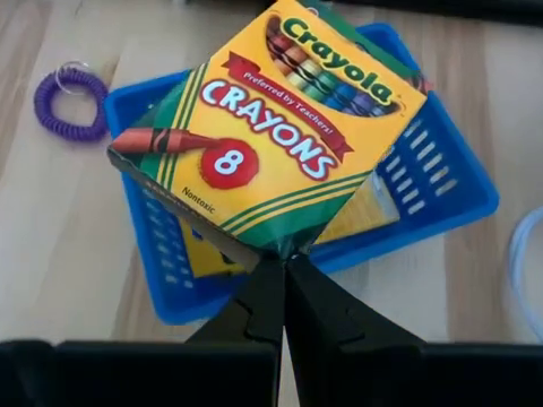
In the real scene, the yellow-and-green Crayola crayon box at x=269, y=147 and the spot at pixel x=29, y=84 are separated by 215 mm, point to point.
The spot at pixel x=344, y=164 lies at a distance from the spot at pixel x=144, y=321 of about 139 mm.
The yellow-and-green Crayola crayon box at x=269, y=147 appears at a camera distance of 108 mm.
Depth-wise, of the spot at pixel x=144, y=321 and the spot at pixel x=29, y=84, the nearer is the spot at pixel x=144, y=321.
In this image, the depth of the spot at pixel x=344, y=164 is roughly 110 mm.
